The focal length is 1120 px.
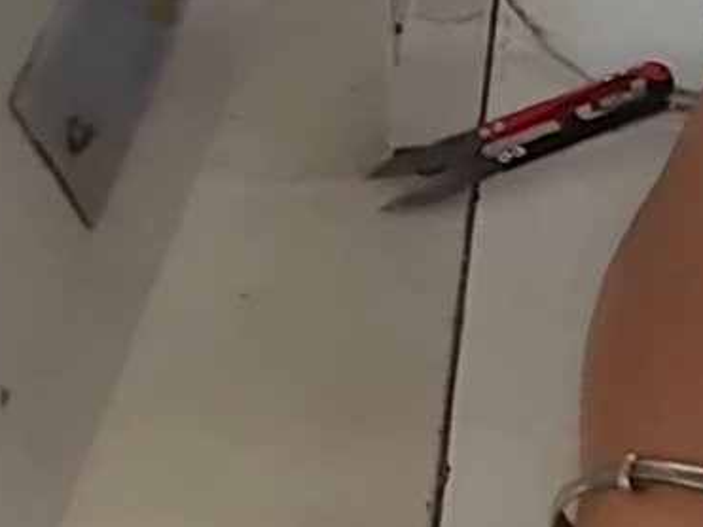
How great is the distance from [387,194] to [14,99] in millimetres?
238

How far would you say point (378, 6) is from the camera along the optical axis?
344mm

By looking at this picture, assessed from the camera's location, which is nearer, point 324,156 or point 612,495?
point 612,495

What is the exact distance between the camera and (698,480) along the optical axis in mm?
233

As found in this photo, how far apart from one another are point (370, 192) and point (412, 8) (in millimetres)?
83

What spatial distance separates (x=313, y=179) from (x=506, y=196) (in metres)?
0.06

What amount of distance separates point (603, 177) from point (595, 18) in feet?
0.23

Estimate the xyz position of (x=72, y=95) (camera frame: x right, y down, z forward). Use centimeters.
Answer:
(-3.2, -2.0, 13.6)

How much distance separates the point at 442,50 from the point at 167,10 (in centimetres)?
25.6

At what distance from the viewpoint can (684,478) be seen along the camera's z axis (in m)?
0.23

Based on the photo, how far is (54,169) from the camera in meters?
0.13

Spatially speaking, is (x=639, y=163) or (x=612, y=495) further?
(x=639, y=163)

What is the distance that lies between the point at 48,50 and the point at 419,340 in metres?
0.22

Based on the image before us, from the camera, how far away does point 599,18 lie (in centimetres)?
39.9

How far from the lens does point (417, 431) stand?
324 millimetres

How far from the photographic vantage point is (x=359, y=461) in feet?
1.06

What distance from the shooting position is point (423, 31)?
0.40m

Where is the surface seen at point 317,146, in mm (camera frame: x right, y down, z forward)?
(-10, -36, 351)

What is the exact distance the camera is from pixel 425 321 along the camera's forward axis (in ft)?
1.13

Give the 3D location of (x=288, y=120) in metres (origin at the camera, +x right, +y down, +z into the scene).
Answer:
(-0.018, -0.043, 0.343)
